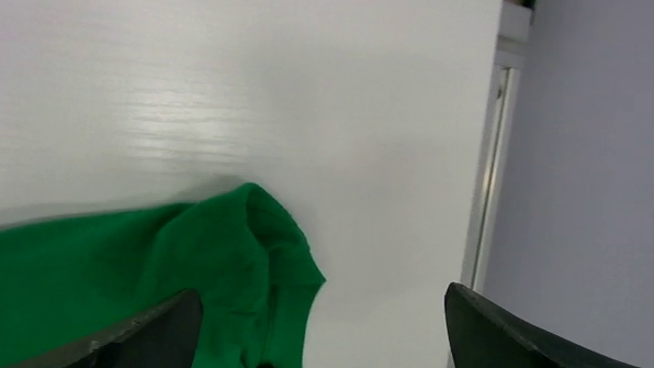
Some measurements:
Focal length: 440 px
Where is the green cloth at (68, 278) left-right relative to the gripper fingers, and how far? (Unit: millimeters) 112 mm to the left, approximately.
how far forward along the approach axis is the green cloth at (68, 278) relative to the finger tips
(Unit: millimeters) Looks like 26 mm.
